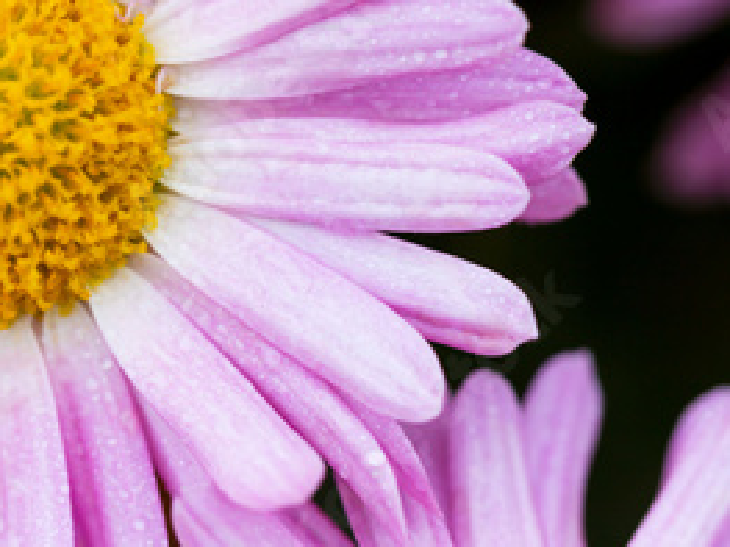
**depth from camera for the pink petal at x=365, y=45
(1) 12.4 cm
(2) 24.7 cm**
(1) 12.4 cm

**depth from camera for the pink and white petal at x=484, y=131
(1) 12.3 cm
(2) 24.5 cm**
(1) 12.3 cm

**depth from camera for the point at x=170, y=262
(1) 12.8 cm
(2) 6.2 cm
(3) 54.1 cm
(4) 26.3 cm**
(1) 12.8 cm

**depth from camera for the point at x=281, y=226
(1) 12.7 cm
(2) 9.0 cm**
(1) 12.7 cm

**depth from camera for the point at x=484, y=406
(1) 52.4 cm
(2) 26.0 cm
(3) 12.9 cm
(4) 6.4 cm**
(3) 12.9 cm

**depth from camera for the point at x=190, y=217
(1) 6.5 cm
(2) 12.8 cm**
(2) 12.8 cm

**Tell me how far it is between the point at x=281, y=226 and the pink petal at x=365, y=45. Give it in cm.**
0.9 cm

